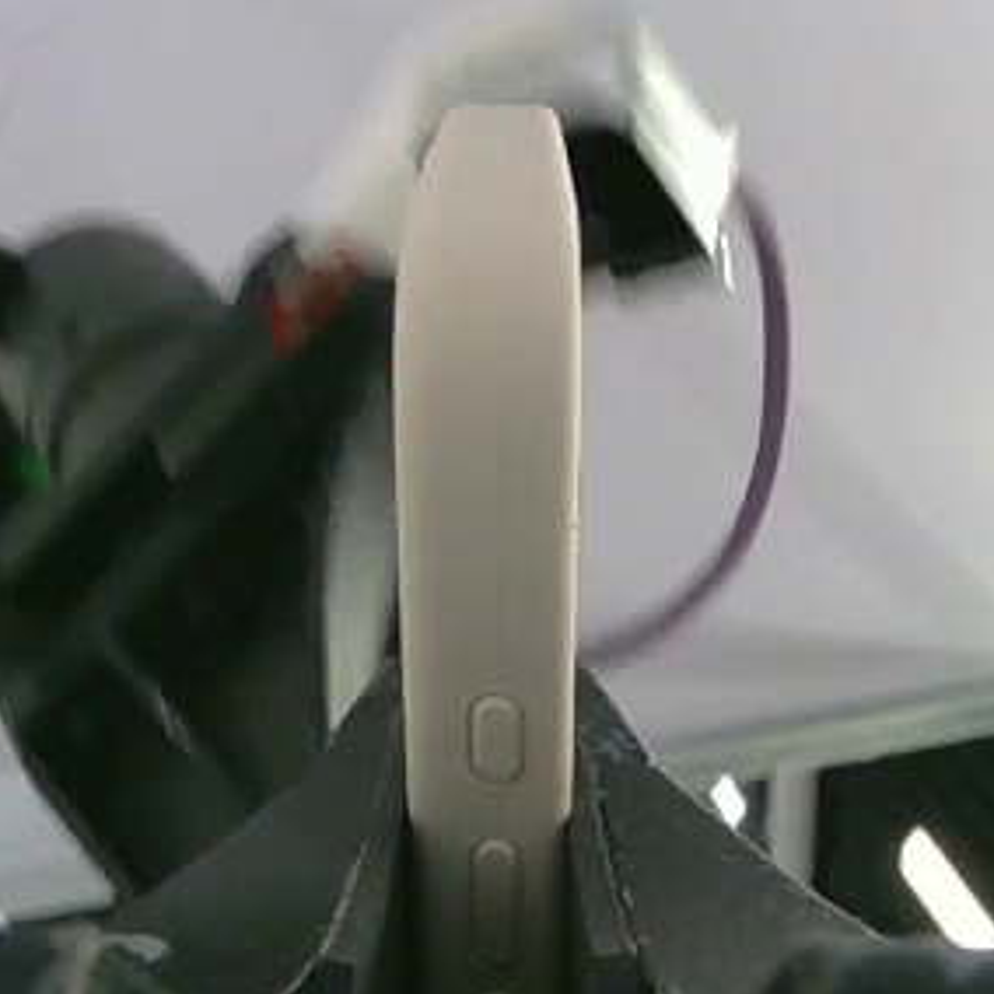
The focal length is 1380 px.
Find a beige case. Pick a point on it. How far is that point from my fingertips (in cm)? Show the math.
Where the fingertips would meet: pixel (489, 680), depth ≈ 14.9 cm
Beige case: pixel (491, 236), depth ≈ 8.9 cm
Forward = object depth - fingertip depth = 8.9 - 14.9 = -6.0 cm
Right of the fingertips ≈ 0.1 cm
Down from the fingertips ≈ -3.6 cm
Straight-line distance = √(forward² + right² + down²) = √((-6.0)² + 0.1² + (-3.6)²) = 7.0 cm
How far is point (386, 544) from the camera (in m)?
0.233
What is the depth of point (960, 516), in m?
0.950
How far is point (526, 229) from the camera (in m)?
0.089
